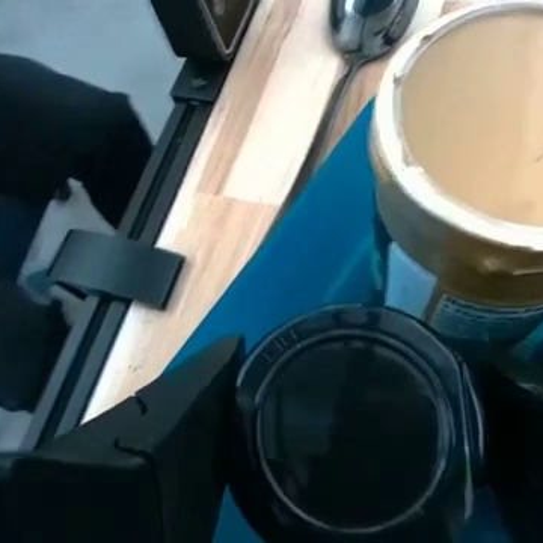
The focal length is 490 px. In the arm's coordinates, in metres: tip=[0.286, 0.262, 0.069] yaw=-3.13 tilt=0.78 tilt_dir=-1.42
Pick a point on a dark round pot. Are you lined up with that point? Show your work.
Dark round pot: pixel (352, 430)
Going straight down, the gripper lands at: (354, 357)
Gap right in the picture: about 0.000 m
Gap up in the picture: about -0.018 m
Picture right, in the arm's axes = (cos(yaw), sin(yaw)) = (cos(-3.13), sin(-3.13)) = (-1.000, -0.012)
Picture up, in the arm's axes = (-sin(yaw), cos(yaw)) = (0.012, -1.000)
Move = gap right * picture right + gap up * picture up = 0.000 * (-1.000, -0.012) + (-0.018) * (0.012, -1.000) = (0.000, 0.018) m
Goal = tip + move = (0.286, 0.262) + (0.000, 0.018) = (0.286, 0.280) m
Length of the move = sqrt(0.000^2 + 0.018^2) = 0.018 m
Lined up (within 0.02 m)? 0.018 < 0.02, so yes
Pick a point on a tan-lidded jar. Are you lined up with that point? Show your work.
Tan-lidded jar: pixel (534, 128)
Going straight down, the gripper lands at: (354, 357)
Gap right in the picture: about 0.035 m
Gap up in the picture: about 0.035 m
Picture right, in the arm's axes = (cos(yaw), sin(yaw)) = (cos(-3.13), sin(-3.13)) = (-1.000, -0.012)
Picture up, in the arm's axes = (-sin(yaw), cos(yaw)) = (0.012, -1.000)
Move = gap right * picture right + gap up * picture up = 0.035 * (-1.000, -0.012) + 0.035 * (0.012, -1.000) = (-0.035, -0.035) m
Goal = tip + move = (0.286, 0.262) + (-0.035, -0.035) = (0.251, 0.227) m
Length of the move = sqrt((-0.035)^2 + (-0.035)^2) = 0.049 m
Lined up (within 0.02 m)? 0.049 >= 0.02, so no
